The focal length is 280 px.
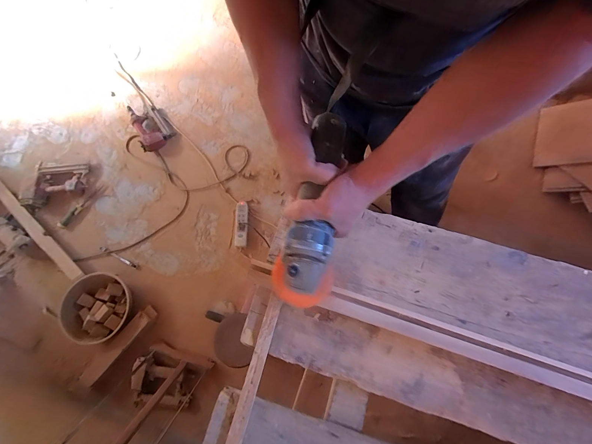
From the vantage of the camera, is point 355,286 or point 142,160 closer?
point 355,286

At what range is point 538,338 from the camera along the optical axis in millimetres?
461

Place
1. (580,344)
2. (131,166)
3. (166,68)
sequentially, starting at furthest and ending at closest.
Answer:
(166,68) → (131,166) → (580,344)

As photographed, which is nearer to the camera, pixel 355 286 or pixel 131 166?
pixel 355 286

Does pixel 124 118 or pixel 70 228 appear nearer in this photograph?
pixel 70 228

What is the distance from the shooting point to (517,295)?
48.2 centimetres

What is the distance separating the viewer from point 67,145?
1380 millimetres

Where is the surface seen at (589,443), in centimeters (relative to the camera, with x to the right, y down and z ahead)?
(45.5, 34.3, 42.6)

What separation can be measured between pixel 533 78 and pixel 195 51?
1752mm

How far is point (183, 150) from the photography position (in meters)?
1.37

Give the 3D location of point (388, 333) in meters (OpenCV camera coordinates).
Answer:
(0.158, 0.191, 0.471)

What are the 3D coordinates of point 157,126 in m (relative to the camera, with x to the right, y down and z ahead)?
(-0.711, -0.488, 1.433)

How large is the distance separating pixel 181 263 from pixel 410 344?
103.5 cm

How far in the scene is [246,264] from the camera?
1223 millimetres

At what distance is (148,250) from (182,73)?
1.00 metres

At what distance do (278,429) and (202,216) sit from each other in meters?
1.01

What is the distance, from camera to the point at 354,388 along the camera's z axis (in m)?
0.48

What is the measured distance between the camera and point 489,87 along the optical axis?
275 mm

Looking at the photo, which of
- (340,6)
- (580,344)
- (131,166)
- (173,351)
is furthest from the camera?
(131,166)

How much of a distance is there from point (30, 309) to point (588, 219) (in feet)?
7.95

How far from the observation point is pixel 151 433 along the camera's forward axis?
0.94 m

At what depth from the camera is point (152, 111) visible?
56.90 inches

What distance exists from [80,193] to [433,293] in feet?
4.99
